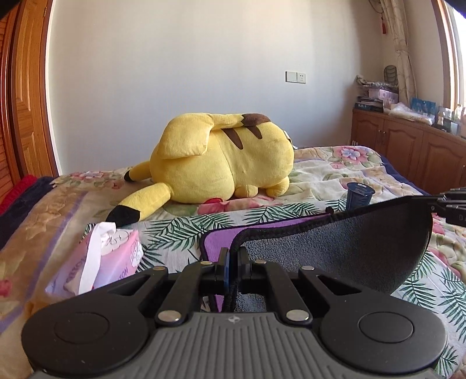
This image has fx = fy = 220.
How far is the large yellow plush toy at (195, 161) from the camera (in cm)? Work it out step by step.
Real size ≈ 20.9 cm
Edge pixels: (186, 113), (203, 203)
Size in pixels = √((203 - 186)² + (203 - 113)²) = 92 px
Distance from the camera = focal length × real size / size in pixels = 220 × 20.9 / 92 = 50.0 cm
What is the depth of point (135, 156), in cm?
135.0
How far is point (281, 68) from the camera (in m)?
1.260
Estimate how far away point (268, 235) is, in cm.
16.2
